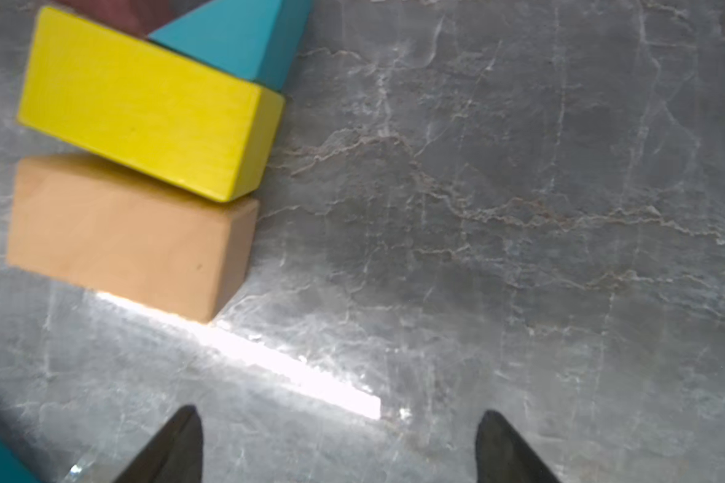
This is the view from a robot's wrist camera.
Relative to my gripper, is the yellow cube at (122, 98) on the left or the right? Left!
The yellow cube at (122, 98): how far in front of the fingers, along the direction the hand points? Around 4.2 centimetres forward.
